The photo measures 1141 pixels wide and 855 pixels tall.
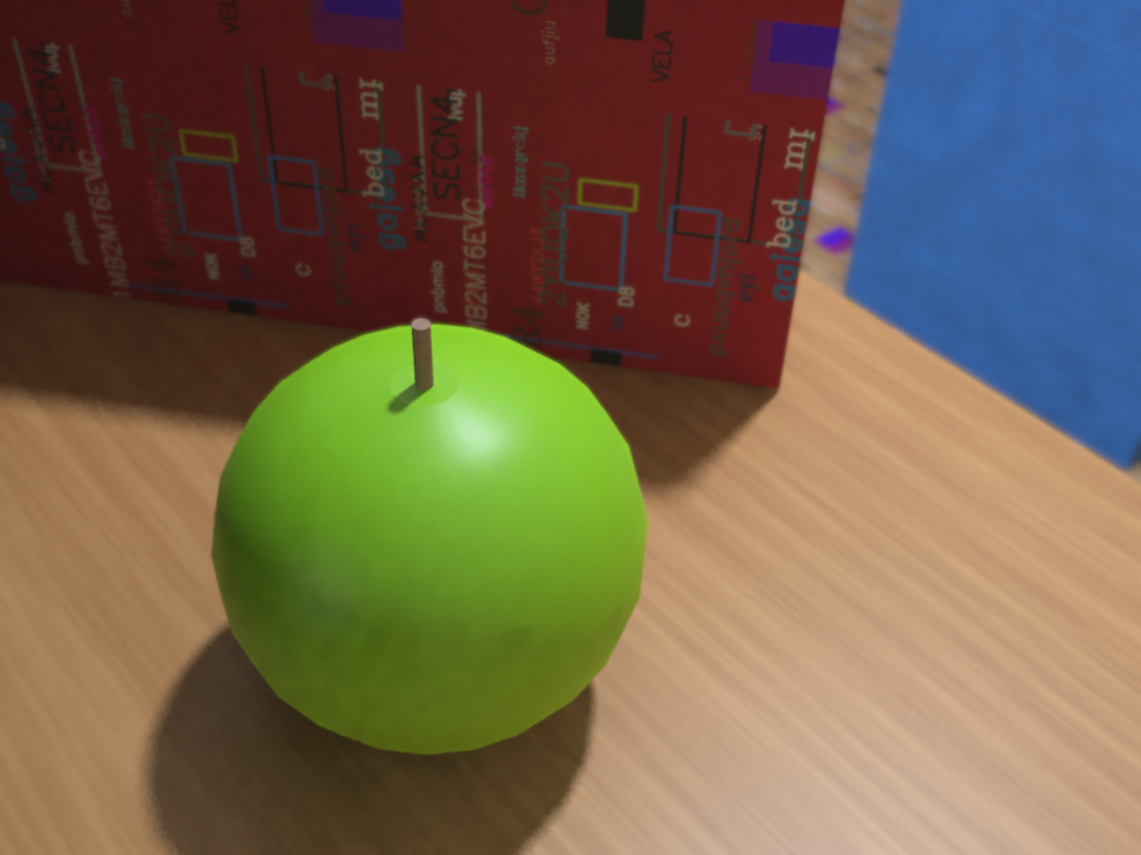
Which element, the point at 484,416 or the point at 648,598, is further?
the point at 648,598

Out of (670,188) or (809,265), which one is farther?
(809,265)

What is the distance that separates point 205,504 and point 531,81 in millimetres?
96

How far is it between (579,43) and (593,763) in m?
0.120

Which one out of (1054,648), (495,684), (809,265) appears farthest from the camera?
(809,265)

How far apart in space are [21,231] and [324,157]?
73 millimetres

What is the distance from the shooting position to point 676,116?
0.784 feet

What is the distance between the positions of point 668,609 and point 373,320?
0.093 meters

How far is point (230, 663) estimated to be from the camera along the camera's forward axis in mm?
220

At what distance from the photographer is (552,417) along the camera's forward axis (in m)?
0.185

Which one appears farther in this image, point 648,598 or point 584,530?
point 648,598

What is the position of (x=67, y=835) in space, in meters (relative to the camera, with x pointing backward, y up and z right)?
(-0.196, -0.059, -0.072)

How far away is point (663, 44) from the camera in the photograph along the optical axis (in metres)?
0.230

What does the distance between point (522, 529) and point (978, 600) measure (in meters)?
0.098

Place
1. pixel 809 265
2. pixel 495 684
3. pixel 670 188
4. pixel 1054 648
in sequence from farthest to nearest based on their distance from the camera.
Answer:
pixel 809 265, pixel 670 188, pixel 1054 648, pixel 495 684

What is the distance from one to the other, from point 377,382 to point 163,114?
0.105m

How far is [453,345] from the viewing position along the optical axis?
191 millimetres

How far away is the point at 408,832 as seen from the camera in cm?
19.8

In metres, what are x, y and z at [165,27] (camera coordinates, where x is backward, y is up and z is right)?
(-0.246, 0.072, -0.073)

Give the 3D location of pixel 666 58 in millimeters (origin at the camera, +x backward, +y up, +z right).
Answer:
(-232, 63, 16)

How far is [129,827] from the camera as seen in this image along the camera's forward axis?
198mm

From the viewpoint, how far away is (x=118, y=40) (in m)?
0.250

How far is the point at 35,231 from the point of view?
283mm
